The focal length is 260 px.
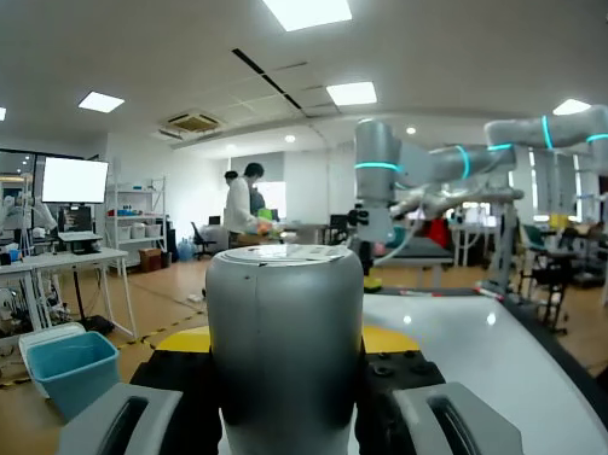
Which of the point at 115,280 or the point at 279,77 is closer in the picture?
the point at 279,77

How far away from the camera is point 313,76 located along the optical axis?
2668 millimetres

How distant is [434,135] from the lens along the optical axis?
4.203 metres

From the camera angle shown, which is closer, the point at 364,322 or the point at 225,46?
the point at 364,322

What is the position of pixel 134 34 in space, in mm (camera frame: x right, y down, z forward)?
(-1468, -1695, 1382)

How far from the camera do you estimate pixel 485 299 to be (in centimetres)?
62.1

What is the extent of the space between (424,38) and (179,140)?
479.5 cm

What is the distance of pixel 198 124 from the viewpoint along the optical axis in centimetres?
392.5

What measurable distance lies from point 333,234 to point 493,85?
385.4 centimetres

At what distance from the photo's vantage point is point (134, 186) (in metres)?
3.883

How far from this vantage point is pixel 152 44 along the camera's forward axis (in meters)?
1.611

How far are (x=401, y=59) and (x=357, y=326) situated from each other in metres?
2.972

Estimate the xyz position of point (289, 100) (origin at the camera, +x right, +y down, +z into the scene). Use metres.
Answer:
(-0.194, -1.815, 3.348)

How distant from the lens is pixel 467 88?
2507mm

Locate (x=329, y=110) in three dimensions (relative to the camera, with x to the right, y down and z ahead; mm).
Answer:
(415, -1845, 3735)

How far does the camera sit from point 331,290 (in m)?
0.072

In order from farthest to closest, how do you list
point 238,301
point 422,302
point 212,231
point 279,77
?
point 212,231
point 279,77
point 422,302
point 238,301

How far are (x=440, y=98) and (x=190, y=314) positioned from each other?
4.191 meters

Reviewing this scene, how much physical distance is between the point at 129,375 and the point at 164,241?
12.061 ft

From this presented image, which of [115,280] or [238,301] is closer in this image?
[238,301]

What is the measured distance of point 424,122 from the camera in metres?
3.669

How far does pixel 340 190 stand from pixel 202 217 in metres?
3.131

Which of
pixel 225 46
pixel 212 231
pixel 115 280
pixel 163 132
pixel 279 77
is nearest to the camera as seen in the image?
pixel 225 46
